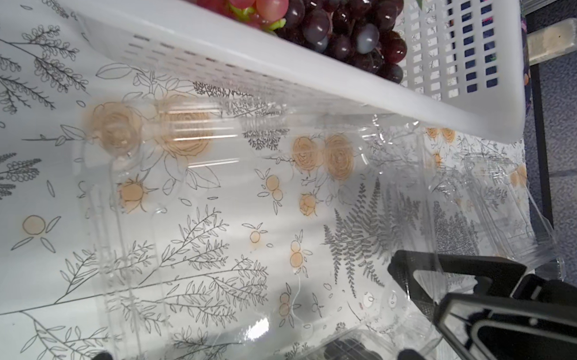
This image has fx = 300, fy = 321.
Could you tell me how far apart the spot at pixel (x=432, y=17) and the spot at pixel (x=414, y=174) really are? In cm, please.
14.9
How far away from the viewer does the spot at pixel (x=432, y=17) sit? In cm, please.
31.6
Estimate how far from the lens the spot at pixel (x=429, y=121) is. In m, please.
0.179
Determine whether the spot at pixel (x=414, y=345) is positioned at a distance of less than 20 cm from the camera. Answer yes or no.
No.
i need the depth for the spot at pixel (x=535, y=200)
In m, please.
0.629
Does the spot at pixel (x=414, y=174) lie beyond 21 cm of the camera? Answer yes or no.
Yes.
